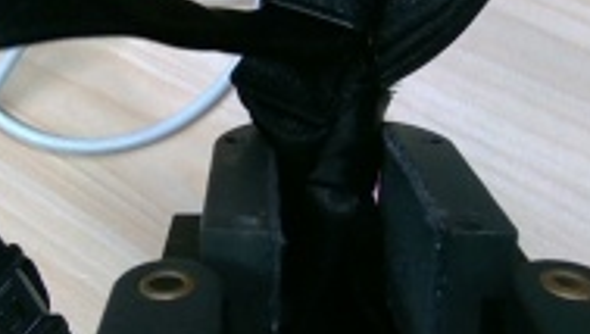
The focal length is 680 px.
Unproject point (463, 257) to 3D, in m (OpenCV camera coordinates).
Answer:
(0.018, 0.010, 0.075)

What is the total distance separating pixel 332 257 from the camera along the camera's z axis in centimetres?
9.6

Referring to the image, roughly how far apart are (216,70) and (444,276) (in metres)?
0.203

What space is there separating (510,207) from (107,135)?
15.3cm

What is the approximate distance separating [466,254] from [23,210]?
8.65 inches

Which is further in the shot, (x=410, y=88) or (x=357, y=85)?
(x=410, y=88)

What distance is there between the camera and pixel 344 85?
0.311ft

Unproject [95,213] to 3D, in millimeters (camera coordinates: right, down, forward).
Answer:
(-76, 18, 255)

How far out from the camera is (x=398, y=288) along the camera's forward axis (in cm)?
9.1

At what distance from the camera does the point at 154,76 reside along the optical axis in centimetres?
26.8

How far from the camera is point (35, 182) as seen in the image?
10.22 inches

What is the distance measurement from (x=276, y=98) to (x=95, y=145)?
0.177 meters

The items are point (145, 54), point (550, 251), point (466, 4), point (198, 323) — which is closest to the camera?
point (198, 323)

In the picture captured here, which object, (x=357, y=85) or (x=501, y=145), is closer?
(x=357, y=85)

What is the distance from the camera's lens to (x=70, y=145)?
25.8 cm

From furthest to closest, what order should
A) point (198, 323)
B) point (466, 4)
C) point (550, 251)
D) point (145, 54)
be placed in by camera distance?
point (145, 54) > point (550, 251) > point (466, 4) > point (198, 323)

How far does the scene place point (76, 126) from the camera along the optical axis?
26.5cm

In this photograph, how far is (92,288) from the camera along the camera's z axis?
248mm

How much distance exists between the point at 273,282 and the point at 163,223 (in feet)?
0.598

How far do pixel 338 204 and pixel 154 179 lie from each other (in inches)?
6.73

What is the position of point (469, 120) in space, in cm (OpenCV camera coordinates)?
(6.5, -1.8, 25.5)

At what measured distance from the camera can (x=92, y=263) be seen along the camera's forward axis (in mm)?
251
